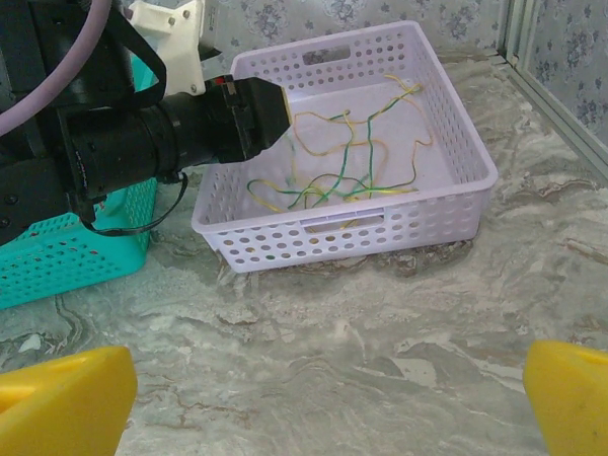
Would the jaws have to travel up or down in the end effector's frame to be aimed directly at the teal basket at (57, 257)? Down
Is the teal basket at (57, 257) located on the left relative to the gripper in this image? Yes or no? Yes
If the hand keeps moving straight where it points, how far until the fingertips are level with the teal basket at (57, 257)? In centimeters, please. 23.4 cm
